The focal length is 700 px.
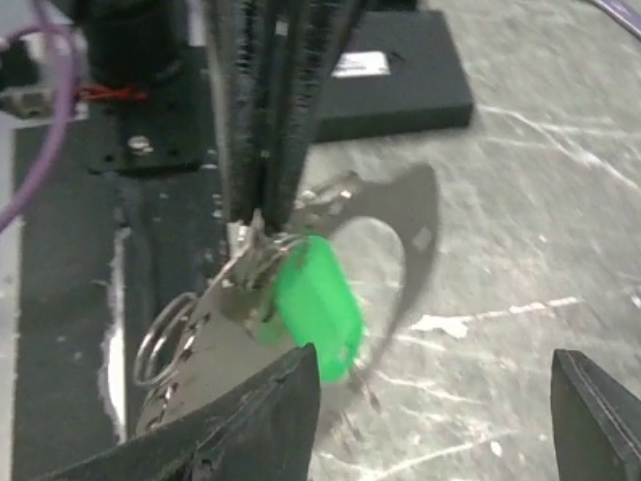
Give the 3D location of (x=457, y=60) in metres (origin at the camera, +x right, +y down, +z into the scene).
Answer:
(0.103, -0.134, 0.520)

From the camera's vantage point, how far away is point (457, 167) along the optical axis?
497 millimetres

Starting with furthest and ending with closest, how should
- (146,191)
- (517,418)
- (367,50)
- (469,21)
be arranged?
(469,21) → (367,50) → (146,191) → (517,418)

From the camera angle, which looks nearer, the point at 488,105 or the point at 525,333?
the point at 525,333

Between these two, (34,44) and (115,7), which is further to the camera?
(34,44)

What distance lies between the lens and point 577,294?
439mm

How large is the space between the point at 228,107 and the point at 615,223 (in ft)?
1.33

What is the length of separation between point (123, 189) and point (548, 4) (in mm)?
378

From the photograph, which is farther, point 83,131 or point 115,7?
point 83,131

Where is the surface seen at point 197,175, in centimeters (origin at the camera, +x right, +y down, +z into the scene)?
(-7.8, -4.3, 49.7)

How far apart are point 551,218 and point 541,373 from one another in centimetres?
11.7

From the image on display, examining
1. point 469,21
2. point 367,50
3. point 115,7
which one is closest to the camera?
point 115,7

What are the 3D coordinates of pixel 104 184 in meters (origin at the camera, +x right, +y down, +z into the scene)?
(-0.135, -0.035, 0.490)

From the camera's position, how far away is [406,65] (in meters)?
0.52

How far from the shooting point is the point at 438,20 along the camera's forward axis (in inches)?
21.44

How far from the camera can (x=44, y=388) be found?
417 millimetres

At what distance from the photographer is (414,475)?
0.38 meters

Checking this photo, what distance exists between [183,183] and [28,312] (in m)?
0.12

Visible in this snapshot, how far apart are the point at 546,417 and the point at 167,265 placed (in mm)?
250

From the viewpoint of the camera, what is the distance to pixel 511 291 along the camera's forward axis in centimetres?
44.2

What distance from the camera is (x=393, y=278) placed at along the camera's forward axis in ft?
1.48

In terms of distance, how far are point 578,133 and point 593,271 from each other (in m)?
0.12

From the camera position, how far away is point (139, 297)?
0.45m
